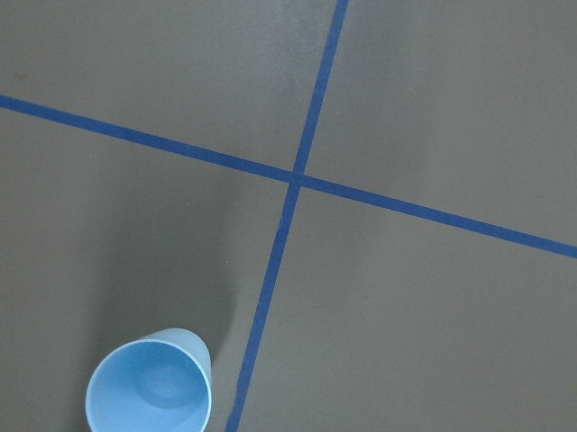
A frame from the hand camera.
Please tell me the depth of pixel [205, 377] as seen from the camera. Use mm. roughly 267 mm
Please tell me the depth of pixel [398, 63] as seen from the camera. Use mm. roughly 377 mm
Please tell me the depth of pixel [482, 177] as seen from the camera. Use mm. roughly 378 mm
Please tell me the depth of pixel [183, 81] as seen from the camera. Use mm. roughly 358 mm
